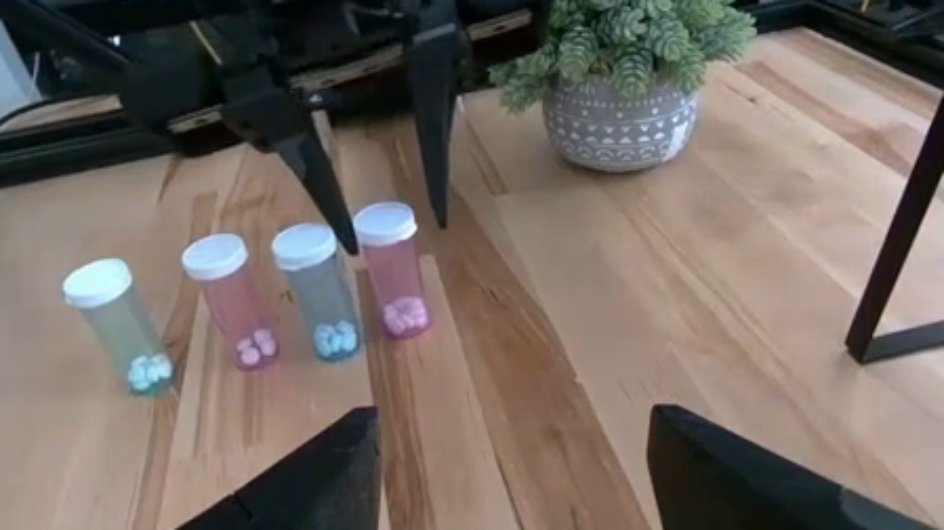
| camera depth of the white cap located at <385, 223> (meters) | 0.295 |
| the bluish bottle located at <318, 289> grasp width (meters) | 0.024 |
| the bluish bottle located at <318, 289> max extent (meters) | 0.064 |
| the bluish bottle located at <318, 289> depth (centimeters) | 29.6 |
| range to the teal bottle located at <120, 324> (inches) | 11.6 |
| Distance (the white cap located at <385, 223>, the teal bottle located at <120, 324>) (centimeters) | 12.3 |
